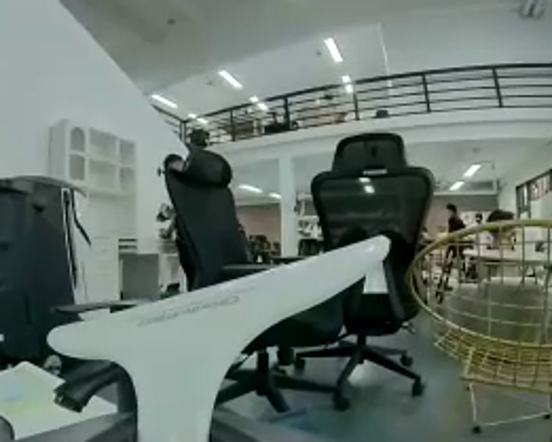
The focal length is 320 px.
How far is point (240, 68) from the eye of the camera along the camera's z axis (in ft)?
23.507

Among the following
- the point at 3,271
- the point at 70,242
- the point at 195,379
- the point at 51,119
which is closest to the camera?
the point at 195,379

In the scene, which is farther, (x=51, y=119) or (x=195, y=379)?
(x=51, y=119)

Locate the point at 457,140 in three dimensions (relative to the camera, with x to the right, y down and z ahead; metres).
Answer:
(2.966, -1.298, 5.188)

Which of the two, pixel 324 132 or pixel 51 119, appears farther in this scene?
pixel 324 132

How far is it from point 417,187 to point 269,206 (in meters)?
5.412

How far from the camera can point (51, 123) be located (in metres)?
2.507

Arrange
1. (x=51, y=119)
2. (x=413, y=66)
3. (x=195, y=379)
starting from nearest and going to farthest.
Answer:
1. (x=195, y=379)
2. (x=51, y=119)
3. (x=413, y=66)

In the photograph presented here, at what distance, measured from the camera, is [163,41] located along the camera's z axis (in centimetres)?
654.0

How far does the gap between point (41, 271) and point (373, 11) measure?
668.6 centimetres

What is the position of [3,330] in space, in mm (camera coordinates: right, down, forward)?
(-1235, 505, 1061)

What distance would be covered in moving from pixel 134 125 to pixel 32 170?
1.639m

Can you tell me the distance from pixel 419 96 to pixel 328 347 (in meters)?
5.412

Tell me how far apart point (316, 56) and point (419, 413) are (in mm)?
6848

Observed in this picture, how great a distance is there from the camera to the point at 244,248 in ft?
4.775

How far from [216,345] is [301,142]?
6.127 meters

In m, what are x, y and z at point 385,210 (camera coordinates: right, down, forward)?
(0.457, -0.047, 1.376)

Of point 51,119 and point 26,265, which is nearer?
point 26,265

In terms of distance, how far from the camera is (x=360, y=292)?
1.396 m

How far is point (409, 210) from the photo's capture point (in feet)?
4.509

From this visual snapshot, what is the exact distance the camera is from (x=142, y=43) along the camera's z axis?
6.591 metres

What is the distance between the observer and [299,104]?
6697mm

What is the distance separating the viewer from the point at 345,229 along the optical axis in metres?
1.419
